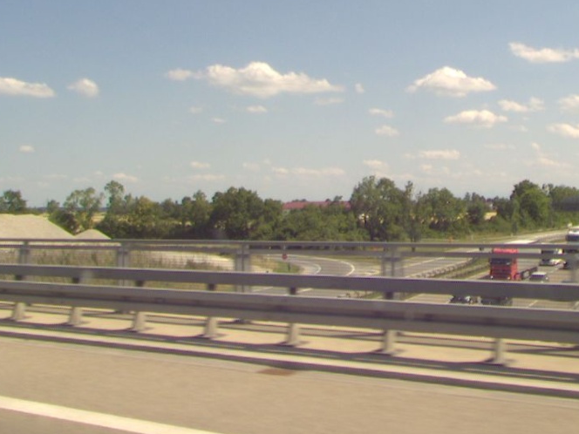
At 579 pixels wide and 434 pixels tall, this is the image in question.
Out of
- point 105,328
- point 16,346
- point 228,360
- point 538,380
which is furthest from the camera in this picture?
point 105,328

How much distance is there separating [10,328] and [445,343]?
6.41 m

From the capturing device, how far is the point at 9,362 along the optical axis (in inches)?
393

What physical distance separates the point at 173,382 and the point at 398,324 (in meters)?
2.40

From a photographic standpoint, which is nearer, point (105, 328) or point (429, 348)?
point (429, 348)

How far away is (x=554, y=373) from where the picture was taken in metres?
8.16

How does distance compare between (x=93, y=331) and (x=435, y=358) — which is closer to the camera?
(x=435, y=358)

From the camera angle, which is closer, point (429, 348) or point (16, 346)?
point (429, 348)

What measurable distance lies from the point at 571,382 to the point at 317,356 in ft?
9.48

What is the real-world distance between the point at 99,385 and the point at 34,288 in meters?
4.81

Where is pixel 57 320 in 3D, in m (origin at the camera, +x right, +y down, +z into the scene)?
(-3.44, 1.50, 13.16)

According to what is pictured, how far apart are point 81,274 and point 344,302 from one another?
4726 millimetres

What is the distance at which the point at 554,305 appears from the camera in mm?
9298

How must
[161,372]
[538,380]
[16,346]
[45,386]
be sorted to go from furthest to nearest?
[16,346]
[161,372]
[45,386]
[538,380]

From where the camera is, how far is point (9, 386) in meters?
8.50

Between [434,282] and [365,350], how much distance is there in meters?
1.27

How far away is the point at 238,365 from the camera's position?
9.57m

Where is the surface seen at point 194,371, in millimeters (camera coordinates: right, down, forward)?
(-990, 1596, 9241)

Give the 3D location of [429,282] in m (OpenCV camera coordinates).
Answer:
(1.51, 0.68, 9.10)

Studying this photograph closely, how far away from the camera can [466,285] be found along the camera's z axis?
348 inches

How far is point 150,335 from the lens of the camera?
11504 millimetres

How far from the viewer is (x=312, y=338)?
1069 centimetres

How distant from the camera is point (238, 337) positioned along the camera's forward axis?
36.1 feet
